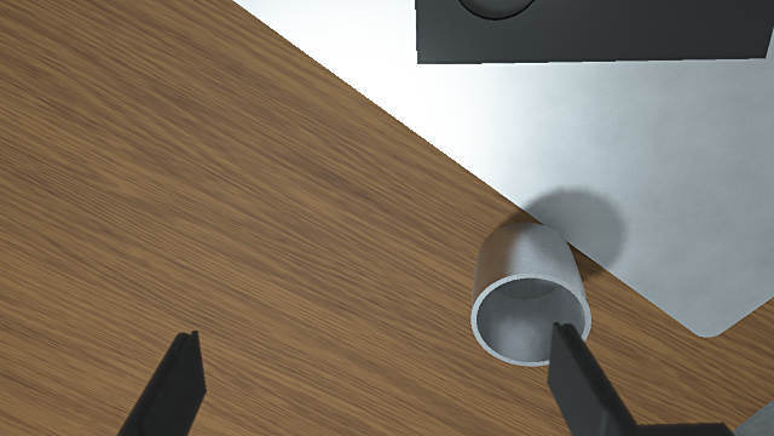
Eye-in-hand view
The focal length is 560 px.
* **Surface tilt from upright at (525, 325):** 2°
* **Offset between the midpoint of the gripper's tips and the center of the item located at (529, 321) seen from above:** 14.5 cm
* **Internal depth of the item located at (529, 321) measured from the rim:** 6.2 cm
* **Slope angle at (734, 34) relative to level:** 0°
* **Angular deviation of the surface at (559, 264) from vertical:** 1°
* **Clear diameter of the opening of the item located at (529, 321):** 6.3 cm
